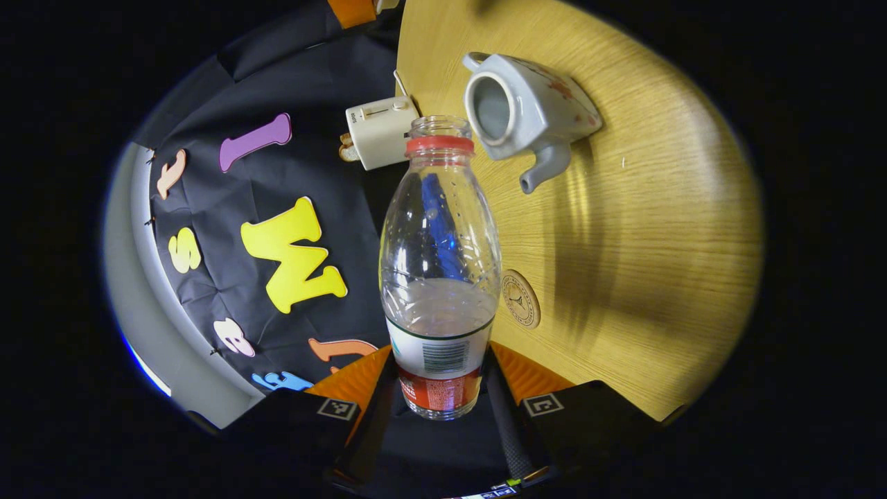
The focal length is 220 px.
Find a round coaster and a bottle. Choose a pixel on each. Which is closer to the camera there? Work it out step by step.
Round coaster: at (518, 295), depth ≈ 33.3 cm
Bottle: at (438, 248), depth ≈ 8.8 cm
Compare the depths: 8.8 < 33.3
Closer to the camera: bottle
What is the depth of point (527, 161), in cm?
20.1
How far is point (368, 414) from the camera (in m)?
0.063
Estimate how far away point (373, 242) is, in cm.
60.2
